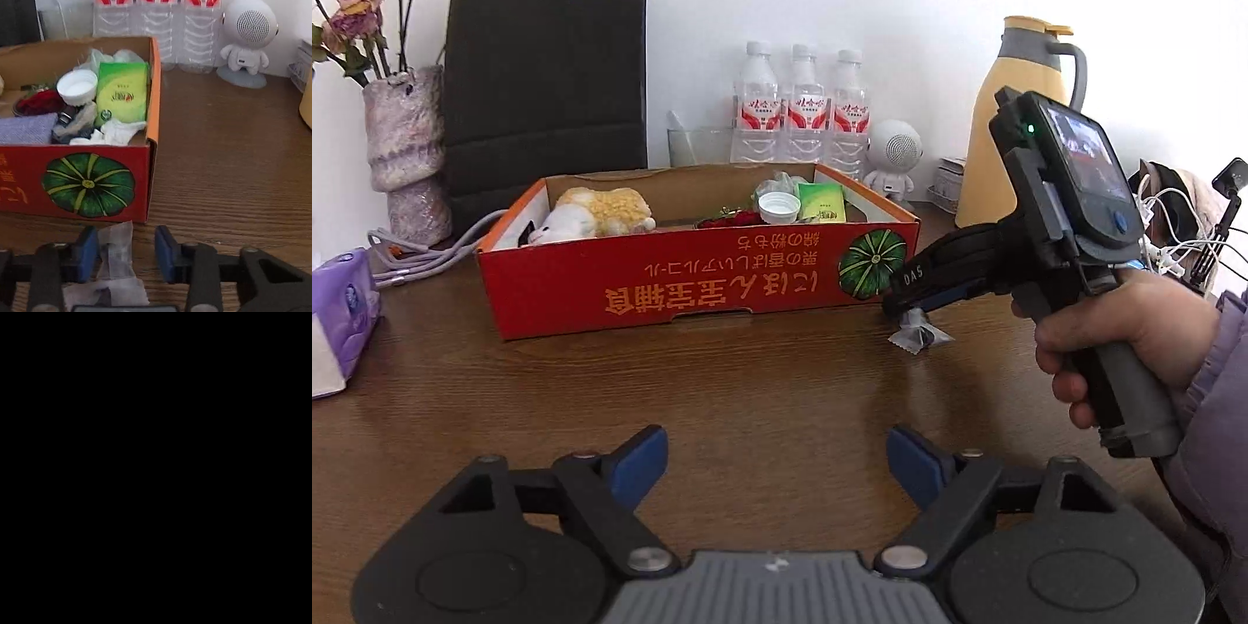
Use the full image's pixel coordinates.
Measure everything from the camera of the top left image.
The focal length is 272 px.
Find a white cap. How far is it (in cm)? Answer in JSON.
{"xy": [77, 86], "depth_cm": 25.3}
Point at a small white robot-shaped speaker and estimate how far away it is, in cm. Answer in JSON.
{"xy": [247, 40], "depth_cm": 32.1}
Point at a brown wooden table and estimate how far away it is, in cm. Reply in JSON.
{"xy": [252, 160], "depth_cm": 23.6}
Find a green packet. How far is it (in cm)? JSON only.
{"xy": [123, 90], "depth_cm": 24.9}
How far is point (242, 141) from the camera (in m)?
0.257
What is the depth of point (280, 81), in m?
0.379
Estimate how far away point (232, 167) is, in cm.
22.9
